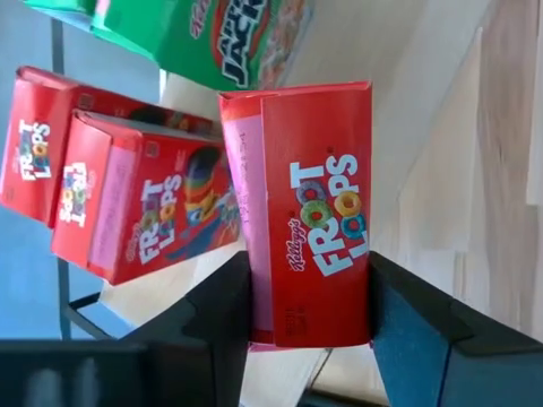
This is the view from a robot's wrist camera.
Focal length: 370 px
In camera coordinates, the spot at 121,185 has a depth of 0.158 metres.
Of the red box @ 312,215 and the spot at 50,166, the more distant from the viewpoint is the spot at 50,166.
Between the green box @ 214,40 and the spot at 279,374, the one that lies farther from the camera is the spot at 279,374.
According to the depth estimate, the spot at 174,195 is 0.184 metres from the camera.
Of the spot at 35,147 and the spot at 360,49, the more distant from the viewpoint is the spot at 360,49.
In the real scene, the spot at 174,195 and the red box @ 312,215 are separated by 0.113 metres, point to point.
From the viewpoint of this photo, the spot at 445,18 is 0.213 metres away.
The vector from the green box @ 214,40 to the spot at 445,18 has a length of 0.139 metres.
